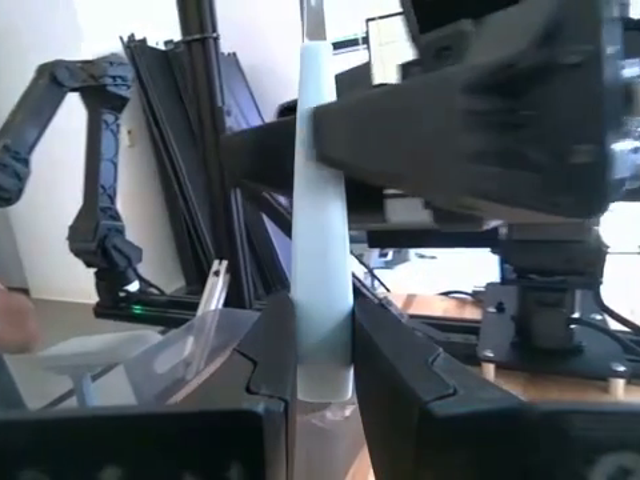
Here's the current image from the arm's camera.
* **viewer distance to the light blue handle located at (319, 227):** 106mm
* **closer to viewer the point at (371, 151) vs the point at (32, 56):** The point at (371, 151)
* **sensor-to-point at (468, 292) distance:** 625mm
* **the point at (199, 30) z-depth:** 468mm
